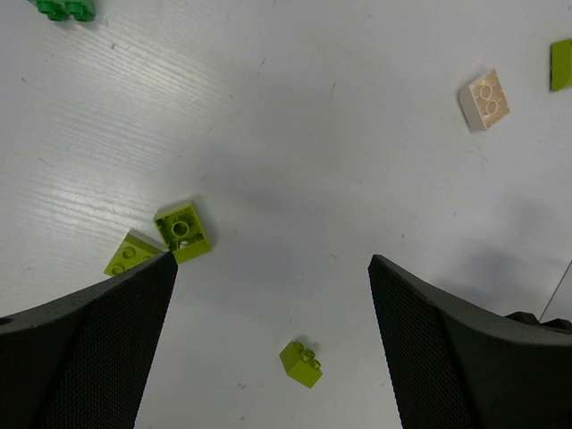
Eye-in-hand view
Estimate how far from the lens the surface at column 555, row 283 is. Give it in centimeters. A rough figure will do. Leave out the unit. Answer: 43
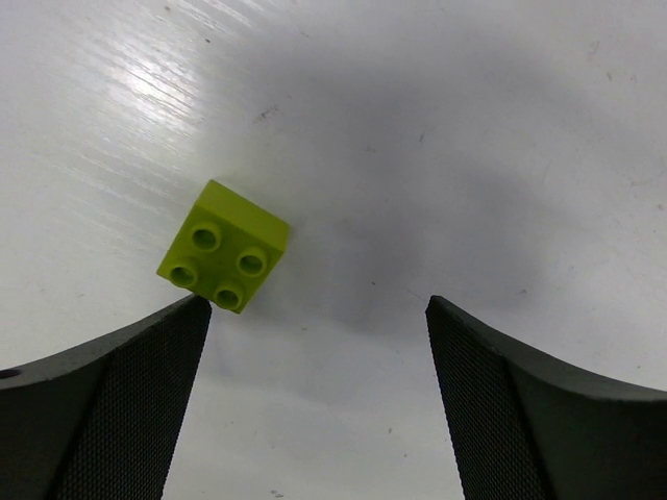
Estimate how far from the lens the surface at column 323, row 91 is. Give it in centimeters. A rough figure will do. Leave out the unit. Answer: 12
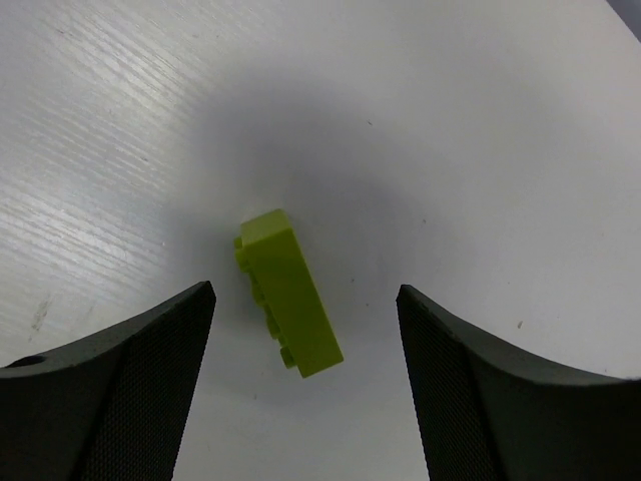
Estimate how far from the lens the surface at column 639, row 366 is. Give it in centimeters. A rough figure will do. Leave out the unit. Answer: 25
